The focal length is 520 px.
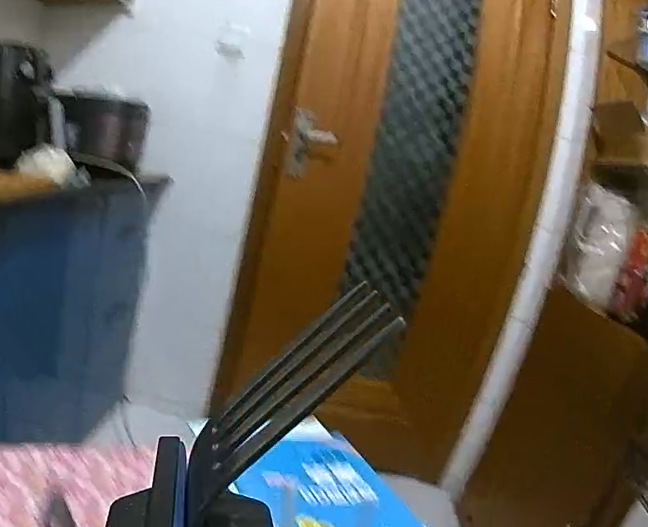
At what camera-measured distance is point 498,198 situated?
150.1 centimetres

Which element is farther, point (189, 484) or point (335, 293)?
point (335, 293)

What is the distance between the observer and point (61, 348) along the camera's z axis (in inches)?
40.88

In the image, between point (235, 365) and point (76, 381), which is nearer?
point (76, 381)

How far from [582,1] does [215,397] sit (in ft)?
5.96

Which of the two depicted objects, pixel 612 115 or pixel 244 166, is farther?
pixel 244 166

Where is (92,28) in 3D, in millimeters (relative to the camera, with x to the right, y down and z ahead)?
(-689, -780, 1410)

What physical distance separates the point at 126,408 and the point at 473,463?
1.20m

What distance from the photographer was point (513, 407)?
143.3cm

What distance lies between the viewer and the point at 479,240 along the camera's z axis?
4.988 ft

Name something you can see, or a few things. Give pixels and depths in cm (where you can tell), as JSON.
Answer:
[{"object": "brown wooden door", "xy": [400, 167], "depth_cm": 145.9}, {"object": "dark metal fork", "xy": [304, 376]}]

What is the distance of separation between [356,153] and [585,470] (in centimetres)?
100.3

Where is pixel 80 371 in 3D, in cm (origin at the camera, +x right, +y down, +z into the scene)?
(-61.4, 27.1, 118.1)

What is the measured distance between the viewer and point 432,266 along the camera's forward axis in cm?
152.4

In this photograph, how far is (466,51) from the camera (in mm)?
1406

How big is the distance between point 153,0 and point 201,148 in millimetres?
514

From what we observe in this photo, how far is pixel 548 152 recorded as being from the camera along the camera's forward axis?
4.840 ft

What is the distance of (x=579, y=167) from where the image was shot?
1409 millimetres
